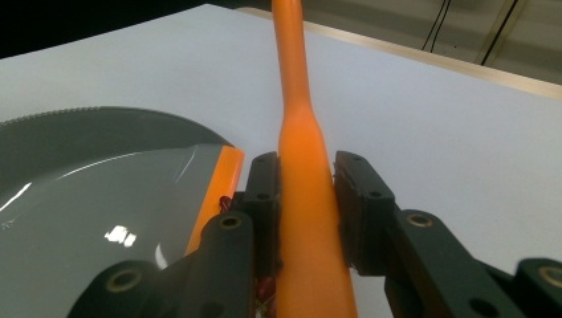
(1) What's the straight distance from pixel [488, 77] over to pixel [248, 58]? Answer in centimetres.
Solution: 31.1 centimetres
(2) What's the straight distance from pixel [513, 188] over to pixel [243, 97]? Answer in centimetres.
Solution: 23.3 centimetres
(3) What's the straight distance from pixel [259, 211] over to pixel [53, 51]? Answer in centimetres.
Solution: 41.4 centimetres
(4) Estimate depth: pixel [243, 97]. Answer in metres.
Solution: 0.285 metres
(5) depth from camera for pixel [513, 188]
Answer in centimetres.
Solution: 20.3 centimetres
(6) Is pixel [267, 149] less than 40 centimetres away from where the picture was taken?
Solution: yes
